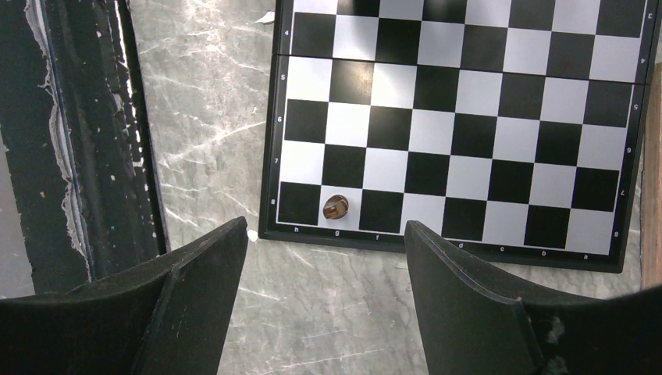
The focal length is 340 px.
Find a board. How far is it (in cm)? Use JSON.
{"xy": [458, 107], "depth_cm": 25.1}
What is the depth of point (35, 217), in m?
0.285
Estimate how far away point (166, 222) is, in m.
0.285
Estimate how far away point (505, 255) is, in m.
0.257
